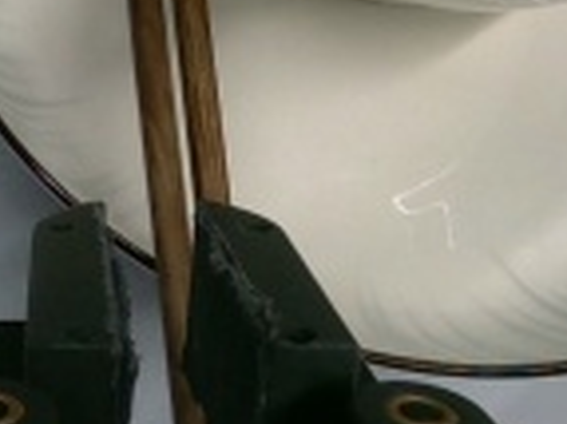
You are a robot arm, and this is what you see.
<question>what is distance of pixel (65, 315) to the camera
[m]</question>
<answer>0.075</answer>
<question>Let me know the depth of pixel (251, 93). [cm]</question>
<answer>18.0</answer>
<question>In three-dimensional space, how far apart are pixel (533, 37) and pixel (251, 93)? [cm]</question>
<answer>6.6</answer>
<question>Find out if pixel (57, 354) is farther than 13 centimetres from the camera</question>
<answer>no</answer>
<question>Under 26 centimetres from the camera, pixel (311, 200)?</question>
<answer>yes</answer>
